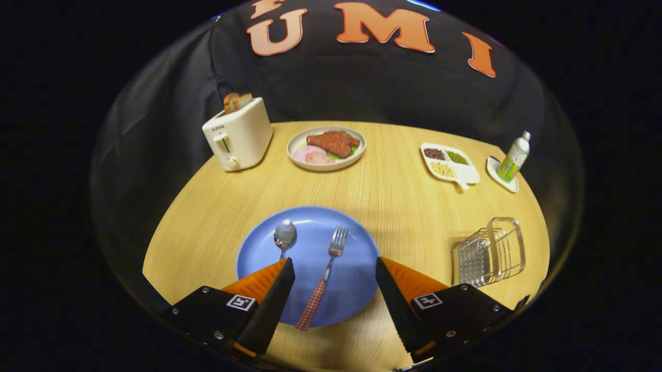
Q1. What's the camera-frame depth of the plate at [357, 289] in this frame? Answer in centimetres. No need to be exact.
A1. About 19 cm from the camera.

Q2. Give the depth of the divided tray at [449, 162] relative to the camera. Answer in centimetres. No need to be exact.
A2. 36 cm or so.

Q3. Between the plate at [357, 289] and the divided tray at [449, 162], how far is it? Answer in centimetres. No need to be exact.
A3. That's roughly 39 cm.

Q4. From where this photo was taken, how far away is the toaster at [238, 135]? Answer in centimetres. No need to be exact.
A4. About 31 cm from the camera.

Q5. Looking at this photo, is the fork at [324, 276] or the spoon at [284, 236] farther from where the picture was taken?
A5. The spoon is farther.

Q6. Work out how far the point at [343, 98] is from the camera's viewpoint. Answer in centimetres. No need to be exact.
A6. About 56 cm.

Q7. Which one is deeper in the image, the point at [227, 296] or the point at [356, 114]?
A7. My answer is the point at [356, 114].

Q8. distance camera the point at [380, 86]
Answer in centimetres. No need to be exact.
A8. 48 cm from the camera.

